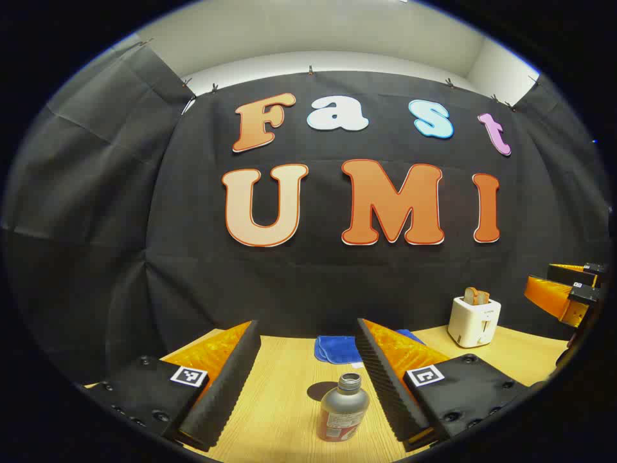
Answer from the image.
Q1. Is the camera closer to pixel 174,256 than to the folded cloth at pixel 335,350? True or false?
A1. false

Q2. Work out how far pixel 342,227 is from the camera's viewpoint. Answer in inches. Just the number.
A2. 24.4

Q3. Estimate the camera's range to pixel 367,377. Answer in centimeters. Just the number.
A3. 35.0

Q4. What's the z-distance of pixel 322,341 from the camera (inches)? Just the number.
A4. 21.6

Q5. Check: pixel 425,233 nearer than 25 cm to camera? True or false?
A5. false

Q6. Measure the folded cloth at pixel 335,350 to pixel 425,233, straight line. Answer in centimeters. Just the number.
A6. 50.2

